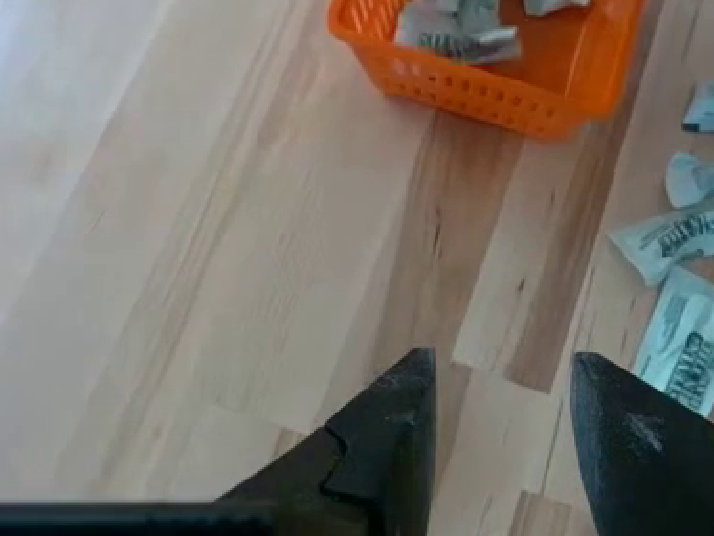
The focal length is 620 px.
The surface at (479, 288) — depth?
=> 26.0 cm
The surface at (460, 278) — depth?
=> 26.2 cm
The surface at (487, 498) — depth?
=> 23.9 cm
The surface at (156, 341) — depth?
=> 26.7 cm
